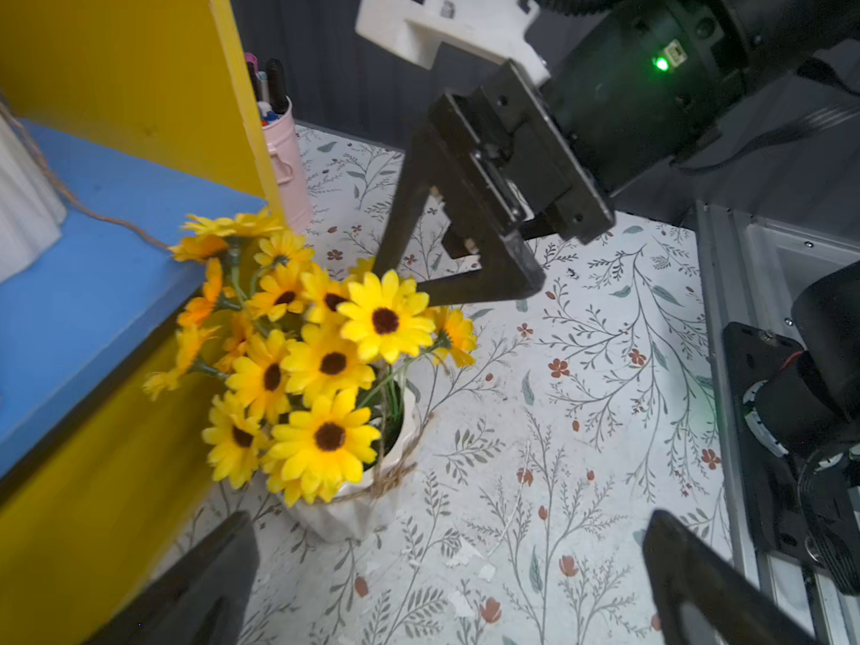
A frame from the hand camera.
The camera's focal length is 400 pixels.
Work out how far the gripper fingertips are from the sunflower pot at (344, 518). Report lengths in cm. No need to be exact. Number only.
15
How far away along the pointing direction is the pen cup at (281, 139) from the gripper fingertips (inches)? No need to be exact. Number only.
13
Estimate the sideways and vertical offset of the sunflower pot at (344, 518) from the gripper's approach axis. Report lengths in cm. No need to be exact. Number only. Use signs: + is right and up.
(-6, -11)
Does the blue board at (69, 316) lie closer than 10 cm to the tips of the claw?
Nope.
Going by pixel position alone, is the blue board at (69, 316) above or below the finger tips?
Above.
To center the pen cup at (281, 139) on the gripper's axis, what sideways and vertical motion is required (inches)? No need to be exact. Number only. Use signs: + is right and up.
(-6, 2)
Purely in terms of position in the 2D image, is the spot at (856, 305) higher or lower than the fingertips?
Higher.
